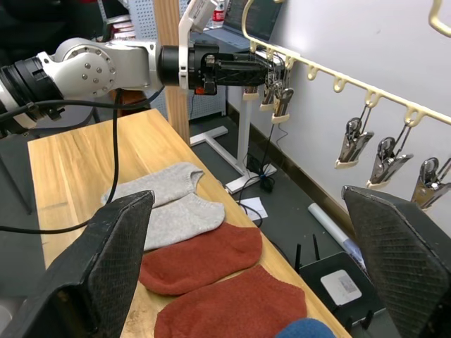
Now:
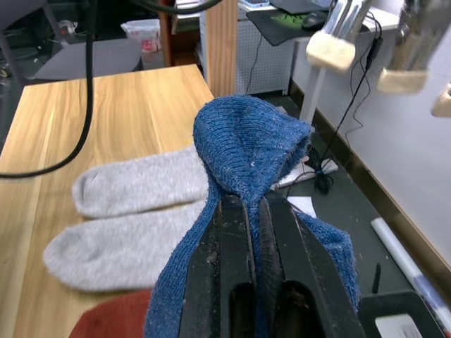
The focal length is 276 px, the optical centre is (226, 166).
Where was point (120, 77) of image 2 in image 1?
[101, 126]
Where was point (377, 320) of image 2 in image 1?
[321, 278]
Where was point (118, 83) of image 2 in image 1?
[101, 130]
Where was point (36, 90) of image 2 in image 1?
[39, 143]
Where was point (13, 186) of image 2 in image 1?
[56, 211]
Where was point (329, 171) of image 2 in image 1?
[270, 173]
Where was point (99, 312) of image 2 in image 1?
[146, 258]
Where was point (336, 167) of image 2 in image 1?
[275, 170]
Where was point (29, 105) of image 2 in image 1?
[38, 155]
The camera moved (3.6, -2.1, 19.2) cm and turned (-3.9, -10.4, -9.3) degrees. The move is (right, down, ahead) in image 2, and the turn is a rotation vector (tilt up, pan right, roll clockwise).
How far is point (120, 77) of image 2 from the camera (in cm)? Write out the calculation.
Same point in image 1: (101, 126)
Lens distortion: small
With the camera's turn undone = (101, 126) rotated by (3.9, 10.4, 9.3) degrees = (165, 95)
Shift in x = 165 - 120 = 45 px
Pixels from centre = 165 - 226 = -61 px
Depth = (focal length × move right - pixels from centre × move ahead) / shift = (276 × 3.6 - (-61) × 19.2) / 45 = (993.6 - (-1171.2)) / 45 = 2164.8 / 45 = 48.1 cm
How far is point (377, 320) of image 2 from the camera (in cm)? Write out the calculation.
Same point in image 1: (321, 278)
Lens distortion: small
With the camera's turn undone = (321, 278) rotated by (3.9, 10.4, 9.3) degrees = (358, 283)
Shift in y = 283 - 320 = -37 px
Pixels from centre = 283 - 166 = 117 px
Depth = (focal length × move down - pixels from centre × move ahead) / shift = (276 × (-2.1) - 117 × 19.2) / (-37) = (-579.6 - 2246.4) / (-37) = -2826 / (-37) = 76.4 cm
